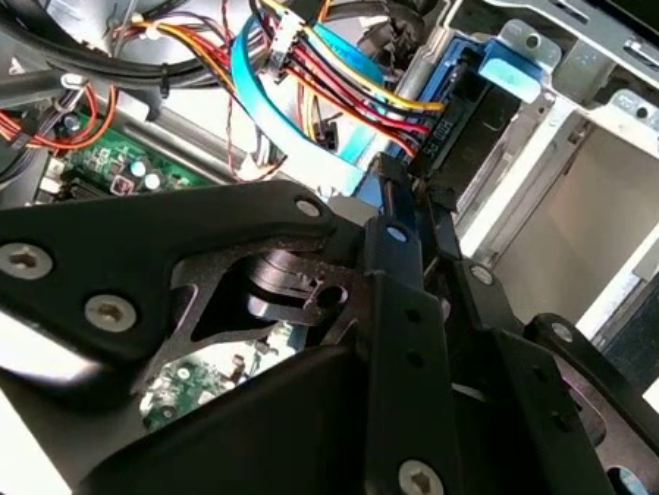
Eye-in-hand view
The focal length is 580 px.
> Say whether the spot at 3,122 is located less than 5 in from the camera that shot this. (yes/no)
no
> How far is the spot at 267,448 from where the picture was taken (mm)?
approximately 69 mm
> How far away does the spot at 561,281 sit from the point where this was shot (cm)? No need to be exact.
approximately 24 cm
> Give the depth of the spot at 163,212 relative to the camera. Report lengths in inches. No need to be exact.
approximately 4 in
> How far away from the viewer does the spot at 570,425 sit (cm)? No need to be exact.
approximately 8 cm
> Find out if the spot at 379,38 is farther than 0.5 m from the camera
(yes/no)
no
